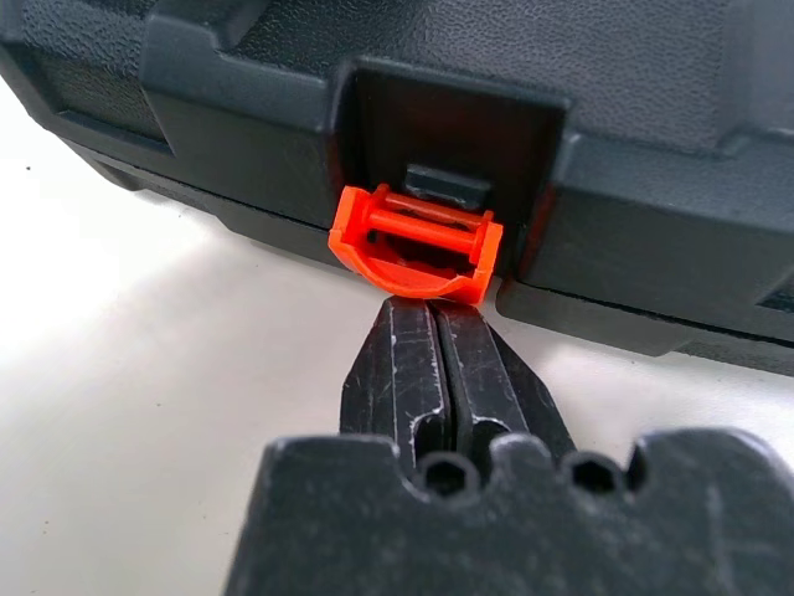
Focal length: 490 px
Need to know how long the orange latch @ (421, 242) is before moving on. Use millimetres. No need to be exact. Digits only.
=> 27
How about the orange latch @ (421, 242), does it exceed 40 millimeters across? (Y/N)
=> N
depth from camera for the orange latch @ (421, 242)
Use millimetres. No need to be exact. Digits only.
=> 86
